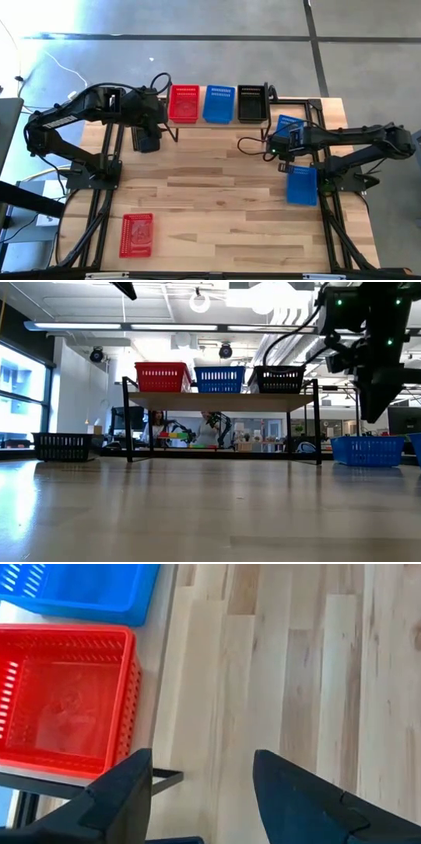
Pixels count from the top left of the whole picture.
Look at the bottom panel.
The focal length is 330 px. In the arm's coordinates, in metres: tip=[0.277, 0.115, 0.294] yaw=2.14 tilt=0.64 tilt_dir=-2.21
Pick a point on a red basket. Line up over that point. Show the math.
Red basket: pixel (41, 700)
Where the gripper would land: (254, 782)
Error right in the image ≈ -0.192 m
Error up in the image ≈ 0.077 m
Image right, in the arm's axes = (cos(yaw), sin(yaw)) = (cos(2.14), sin(2.14)) = (-0.539, 0.842)
Image up, in the arm's axes = (-sin(yaw), cos(yaw)) = (-0.842, -0.539)
Move = error right × image right + error up × image up = -0.192 × (-0.539, 0.842) + 0.077 × (-0.842, -0.539) = (0.039, -0.203) m
Target = tip + move = (0.277, 0.115) + (0.039, -0.203) = (0.316, -0.088) m
Length of the move = √(0.039² + (-0.203)²) = 0.207 m
Lined up before moving (within 0.02 m)? 0.207 ≥ 0.02, so no
